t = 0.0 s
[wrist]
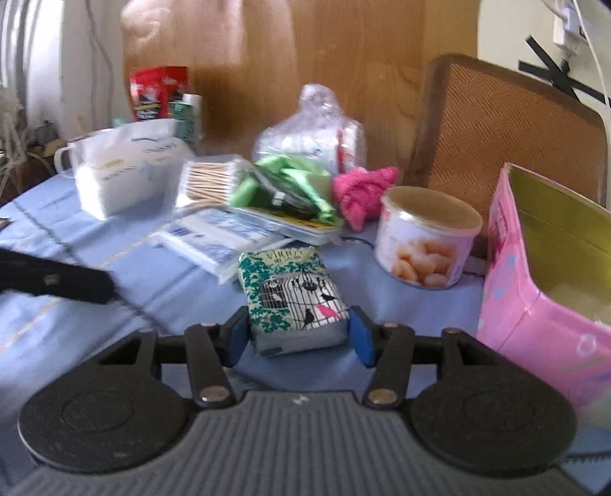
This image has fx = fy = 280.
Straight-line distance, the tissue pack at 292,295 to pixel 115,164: 29.5 cm.
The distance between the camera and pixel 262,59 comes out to 43.6 cm.
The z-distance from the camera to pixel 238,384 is 14.1 cm.
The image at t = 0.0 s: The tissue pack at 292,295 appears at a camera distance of 14.9 cm.
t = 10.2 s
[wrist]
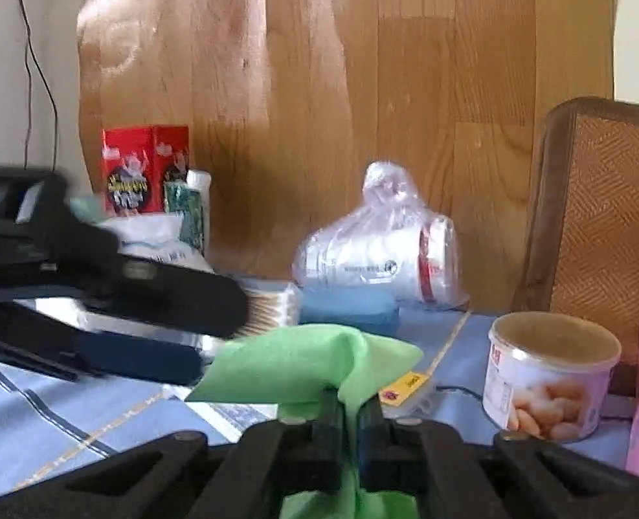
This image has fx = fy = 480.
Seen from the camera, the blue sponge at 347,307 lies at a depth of 39.4 cm.
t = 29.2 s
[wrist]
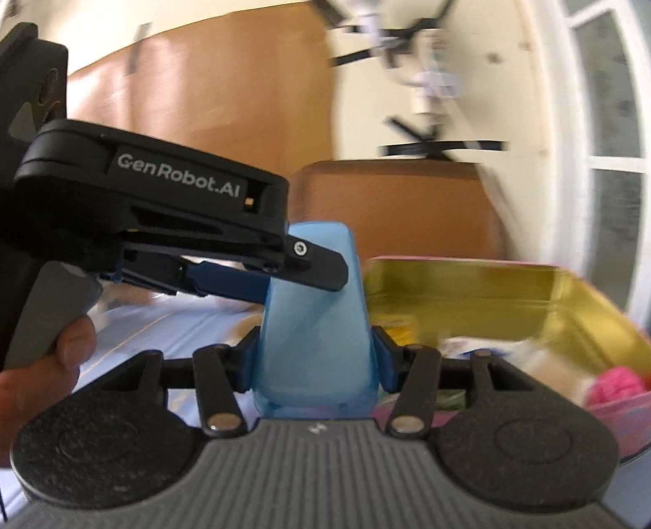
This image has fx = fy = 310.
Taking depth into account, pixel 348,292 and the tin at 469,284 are 35.3 cm apart.
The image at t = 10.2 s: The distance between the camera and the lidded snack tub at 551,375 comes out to 24.4 cm.
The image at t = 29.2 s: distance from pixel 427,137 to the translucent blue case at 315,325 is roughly 46.8 cm
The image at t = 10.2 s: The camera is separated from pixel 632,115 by 41.0 cm.
